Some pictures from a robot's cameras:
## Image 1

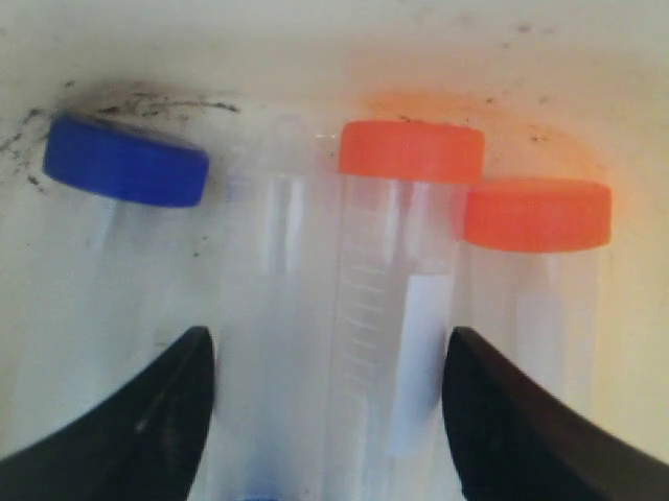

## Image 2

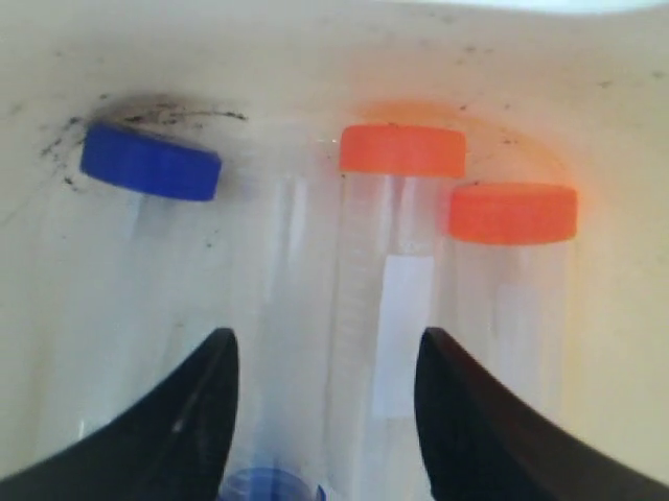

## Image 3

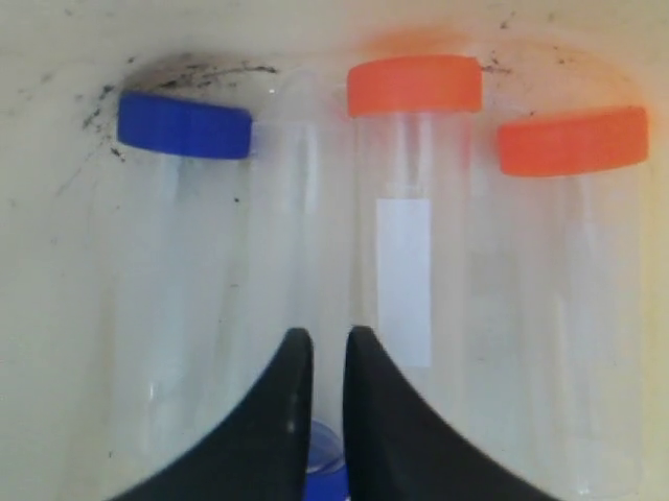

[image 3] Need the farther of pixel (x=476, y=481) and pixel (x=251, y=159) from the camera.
pixel (x=251, y=159)
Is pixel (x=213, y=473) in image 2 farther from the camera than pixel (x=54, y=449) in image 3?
No.
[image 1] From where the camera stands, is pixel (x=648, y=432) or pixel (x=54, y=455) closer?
pixel (x=54, y=455)
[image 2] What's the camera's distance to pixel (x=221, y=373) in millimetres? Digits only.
96
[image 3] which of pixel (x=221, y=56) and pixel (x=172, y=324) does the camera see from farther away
pixel (x=172, y=324)
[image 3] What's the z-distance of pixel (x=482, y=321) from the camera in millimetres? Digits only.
151
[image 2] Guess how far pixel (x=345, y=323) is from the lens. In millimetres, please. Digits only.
160
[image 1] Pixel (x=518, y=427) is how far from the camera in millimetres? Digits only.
83
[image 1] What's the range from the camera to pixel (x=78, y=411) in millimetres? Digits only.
137
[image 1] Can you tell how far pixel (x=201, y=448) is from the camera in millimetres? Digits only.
109
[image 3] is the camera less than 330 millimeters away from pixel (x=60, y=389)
Yes.
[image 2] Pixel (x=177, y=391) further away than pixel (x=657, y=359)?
No.
